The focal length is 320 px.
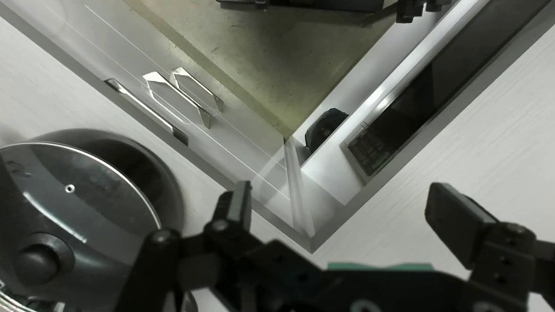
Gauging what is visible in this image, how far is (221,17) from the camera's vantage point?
119.2 cm

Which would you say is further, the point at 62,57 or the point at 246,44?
the point at 246,44

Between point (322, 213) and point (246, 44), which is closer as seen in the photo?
point (322, 213)

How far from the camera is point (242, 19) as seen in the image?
3.913ft

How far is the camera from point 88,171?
33.7cm

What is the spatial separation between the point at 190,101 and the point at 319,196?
0.383 m

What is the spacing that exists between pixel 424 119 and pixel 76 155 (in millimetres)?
539

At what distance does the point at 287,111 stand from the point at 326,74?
0.207 metres

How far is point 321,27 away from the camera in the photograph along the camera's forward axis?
119.9 centimetres

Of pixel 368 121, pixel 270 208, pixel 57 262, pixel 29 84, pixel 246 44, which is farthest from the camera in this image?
pixel 246 44

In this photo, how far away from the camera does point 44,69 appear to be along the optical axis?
1.369 ft

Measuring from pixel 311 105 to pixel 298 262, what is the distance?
1229 millimetres

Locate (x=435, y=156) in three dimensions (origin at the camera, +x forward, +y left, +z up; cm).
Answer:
(45.0, -22.1, 0.0)

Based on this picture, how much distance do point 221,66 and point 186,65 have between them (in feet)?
0.828

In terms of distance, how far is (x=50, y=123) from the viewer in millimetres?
438

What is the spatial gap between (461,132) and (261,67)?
91.8 centimetres

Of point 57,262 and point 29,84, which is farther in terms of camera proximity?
point 29,84

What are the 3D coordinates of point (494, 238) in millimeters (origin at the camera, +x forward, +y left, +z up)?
(109, -74, -28)

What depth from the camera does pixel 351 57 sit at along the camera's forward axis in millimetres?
1239

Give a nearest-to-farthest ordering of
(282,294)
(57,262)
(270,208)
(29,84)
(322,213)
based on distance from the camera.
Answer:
1. (282,294)
2. (57,262)
3. (29,84)
4. (270,208)
5. (322,213)

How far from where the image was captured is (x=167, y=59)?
2.882ft

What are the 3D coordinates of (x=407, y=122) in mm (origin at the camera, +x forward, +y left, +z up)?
(640, -258, 67)

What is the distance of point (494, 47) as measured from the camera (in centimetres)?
54.8
